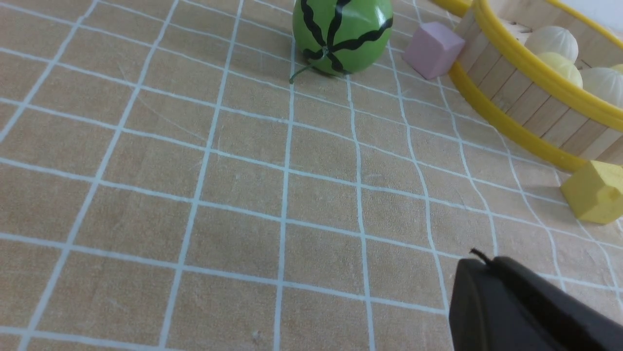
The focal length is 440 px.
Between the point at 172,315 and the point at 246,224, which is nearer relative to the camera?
the point at 172,315

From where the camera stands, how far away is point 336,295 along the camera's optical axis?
0.719 feet

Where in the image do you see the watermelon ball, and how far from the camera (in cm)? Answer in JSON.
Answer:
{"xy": [343, 33], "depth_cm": 30.2}

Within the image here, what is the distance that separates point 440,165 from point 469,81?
12.3 centimetres

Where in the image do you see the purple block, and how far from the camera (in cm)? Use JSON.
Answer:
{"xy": [432, 50], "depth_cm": 39.1}

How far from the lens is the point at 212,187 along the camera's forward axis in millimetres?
235

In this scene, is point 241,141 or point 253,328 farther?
point 241,141

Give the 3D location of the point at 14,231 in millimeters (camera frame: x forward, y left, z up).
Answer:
(183, 124, -21)

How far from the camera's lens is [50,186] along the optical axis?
202mm

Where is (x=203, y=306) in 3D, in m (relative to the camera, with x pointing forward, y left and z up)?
(0.191, 0.048, -0.054)

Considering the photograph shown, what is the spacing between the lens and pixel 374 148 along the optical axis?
0.309 metres

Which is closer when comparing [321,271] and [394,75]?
[321,271]

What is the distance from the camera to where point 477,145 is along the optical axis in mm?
362

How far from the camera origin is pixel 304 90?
324mm

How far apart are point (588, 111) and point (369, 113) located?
179 mm

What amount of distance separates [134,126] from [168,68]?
6.0cm

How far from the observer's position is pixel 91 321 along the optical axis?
17.1 centimetres

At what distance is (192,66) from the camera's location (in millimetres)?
297

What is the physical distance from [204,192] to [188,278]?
51 mm
